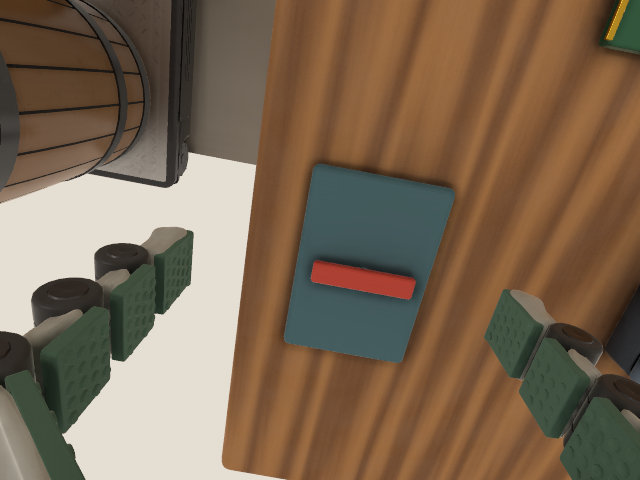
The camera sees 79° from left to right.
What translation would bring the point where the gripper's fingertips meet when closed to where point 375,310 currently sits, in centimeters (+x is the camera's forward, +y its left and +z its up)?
(21.2, -4.2, -4.8)

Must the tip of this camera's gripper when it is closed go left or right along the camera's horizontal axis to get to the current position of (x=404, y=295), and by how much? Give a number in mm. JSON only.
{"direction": "right", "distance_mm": 64}

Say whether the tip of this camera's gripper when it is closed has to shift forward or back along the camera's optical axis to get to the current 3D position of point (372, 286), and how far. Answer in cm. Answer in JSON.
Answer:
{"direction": "forward", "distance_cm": 18.8}

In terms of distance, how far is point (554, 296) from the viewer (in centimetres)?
35.9

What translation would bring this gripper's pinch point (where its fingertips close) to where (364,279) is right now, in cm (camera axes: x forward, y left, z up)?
(18.6, -2.9, -1.7)

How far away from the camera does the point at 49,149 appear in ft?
2.002

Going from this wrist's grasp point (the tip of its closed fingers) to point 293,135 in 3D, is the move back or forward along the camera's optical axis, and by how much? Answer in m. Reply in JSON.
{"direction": "forward", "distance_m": 0.169}

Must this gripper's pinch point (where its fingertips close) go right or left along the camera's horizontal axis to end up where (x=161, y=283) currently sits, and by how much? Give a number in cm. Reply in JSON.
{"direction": "left", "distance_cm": 6.0}

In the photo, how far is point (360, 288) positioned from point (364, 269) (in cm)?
1.7

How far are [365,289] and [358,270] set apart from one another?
1.9 cm

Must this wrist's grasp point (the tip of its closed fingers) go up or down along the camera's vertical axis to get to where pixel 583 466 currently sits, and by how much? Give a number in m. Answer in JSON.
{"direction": "down", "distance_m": 0.037}

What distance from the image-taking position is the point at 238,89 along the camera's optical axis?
3.418ft

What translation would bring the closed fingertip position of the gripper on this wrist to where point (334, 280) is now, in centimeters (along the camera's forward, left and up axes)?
(18.8, -0.3, -1.8)

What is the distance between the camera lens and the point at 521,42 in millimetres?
285

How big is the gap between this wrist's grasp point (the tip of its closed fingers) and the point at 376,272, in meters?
0.191

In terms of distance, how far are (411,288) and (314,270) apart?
0.280ft

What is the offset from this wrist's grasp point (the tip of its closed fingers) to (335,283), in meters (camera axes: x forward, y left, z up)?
(0.189, -0.004, -0.021)

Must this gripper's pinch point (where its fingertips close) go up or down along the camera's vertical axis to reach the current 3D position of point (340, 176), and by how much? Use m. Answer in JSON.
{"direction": "up", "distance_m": 0.069}

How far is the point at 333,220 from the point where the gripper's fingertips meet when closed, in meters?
0.185

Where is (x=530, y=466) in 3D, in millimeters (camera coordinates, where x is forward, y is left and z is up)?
(439, -238, -256)
